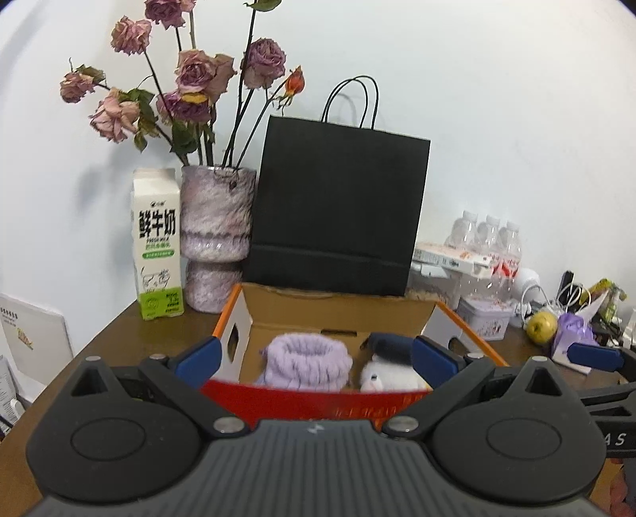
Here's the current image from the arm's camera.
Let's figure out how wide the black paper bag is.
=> Just about 253 millimetres.
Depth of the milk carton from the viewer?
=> That's 379 millimetres.
